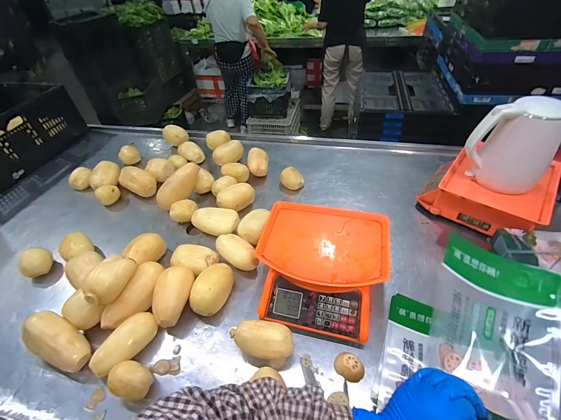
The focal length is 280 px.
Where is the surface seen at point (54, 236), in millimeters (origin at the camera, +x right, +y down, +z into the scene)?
(-702, 83, 862)

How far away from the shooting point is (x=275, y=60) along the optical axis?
234.4cm

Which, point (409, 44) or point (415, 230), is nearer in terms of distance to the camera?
point (415, 230)

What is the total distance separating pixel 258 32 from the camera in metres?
2.12

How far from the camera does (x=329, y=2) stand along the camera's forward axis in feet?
6.61

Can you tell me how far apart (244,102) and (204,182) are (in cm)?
190.2

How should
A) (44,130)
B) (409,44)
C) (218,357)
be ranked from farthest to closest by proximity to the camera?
(409,44) → (44,130) → (218,357)

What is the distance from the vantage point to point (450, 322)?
42.6 cm

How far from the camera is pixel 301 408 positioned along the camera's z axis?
313mm

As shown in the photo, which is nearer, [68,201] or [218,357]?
[218,357]

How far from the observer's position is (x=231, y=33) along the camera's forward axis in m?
2.17

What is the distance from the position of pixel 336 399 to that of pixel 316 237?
12.55 inches

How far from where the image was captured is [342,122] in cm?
245.6

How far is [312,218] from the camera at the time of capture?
2.302 feet

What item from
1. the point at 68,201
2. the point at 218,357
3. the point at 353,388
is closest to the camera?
the point at 353,388

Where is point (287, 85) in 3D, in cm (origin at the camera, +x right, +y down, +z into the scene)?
(5.7, -100.3, 223.2)

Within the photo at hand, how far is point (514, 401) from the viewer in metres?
0.38

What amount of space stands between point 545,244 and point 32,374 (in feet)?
3.76

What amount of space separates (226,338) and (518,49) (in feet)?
4.32

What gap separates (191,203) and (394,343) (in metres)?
0.65

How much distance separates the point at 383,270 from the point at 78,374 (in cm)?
66.8

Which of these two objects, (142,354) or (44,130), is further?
(44,130)

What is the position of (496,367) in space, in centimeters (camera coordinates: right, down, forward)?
(31.4, 22.8, 40.2)
